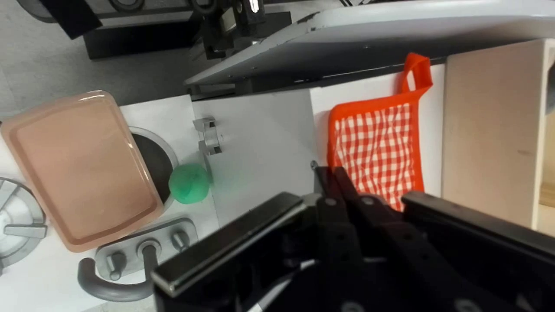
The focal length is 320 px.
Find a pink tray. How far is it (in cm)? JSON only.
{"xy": [82, 169], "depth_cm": 47.3}
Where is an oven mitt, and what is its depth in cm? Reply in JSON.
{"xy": [377, 147], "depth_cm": 20.1}
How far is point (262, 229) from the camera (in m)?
0.103
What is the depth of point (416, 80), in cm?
21.4
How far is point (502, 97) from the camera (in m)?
0.195
